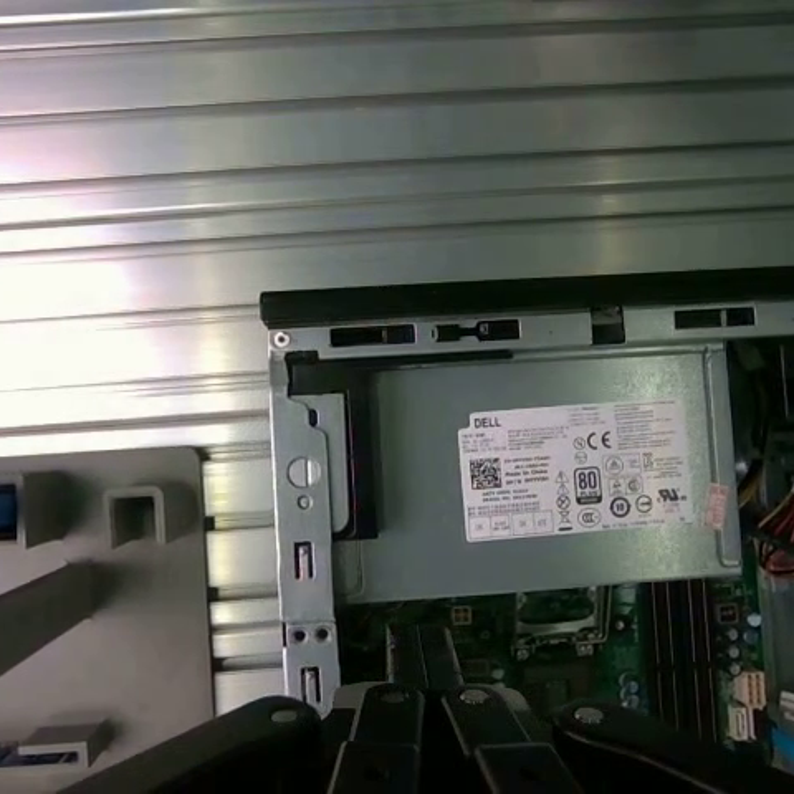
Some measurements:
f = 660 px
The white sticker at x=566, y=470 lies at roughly 21.8 centimeters from the camera.
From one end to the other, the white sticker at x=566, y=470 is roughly 7.6 centimeters.
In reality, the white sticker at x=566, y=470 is 4.2 centimeters wide.
